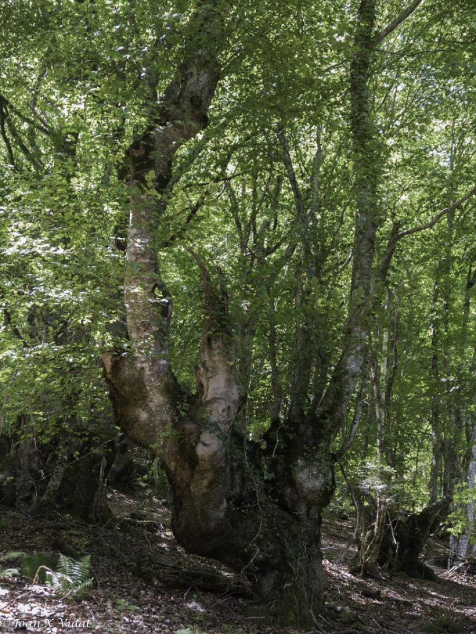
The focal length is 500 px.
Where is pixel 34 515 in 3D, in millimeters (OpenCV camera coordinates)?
(-3526, 3430, 8688)

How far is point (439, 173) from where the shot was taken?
34.3ft

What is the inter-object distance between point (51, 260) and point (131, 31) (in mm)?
3701

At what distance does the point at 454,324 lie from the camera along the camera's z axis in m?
15.9

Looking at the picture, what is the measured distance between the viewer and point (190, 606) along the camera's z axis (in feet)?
19.9

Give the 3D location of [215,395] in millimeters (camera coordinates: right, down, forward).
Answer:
(-317, 1103, 7016)

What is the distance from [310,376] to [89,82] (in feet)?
18.1

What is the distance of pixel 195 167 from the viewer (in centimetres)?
956

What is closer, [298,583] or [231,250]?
[298,583]

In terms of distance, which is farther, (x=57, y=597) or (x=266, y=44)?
(x=266, y=44)

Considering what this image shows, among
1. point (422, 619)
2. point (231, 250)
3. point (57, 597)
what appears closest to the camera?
point (57, 597)

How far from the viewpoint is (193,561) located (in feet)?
27.3

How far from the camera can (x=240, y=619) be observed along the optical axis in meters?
5.96

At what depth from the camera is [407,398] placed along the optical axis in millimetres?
14742

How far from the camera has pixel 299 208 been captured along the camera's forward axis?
28.1ft

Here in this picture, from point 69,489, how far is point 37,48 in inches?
309

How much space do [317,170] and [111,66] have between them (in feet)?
12.4

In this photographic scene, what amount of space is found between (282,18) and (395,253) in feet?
23.6

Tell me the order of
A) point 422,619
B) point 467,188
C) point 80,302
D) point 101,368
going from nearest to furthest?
1. point 80,302
2. point 101,368
3. point 422,619
4. point 467,188

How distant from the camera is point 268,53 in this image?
7.39 meters

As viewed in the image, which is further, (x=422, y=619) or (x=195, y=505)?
(x=422, y=619)

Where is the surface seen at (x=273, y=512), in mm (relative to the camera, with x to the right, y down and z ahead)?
(500, 2727, 7000)

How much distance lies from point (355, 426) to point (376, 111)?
6.78 metres
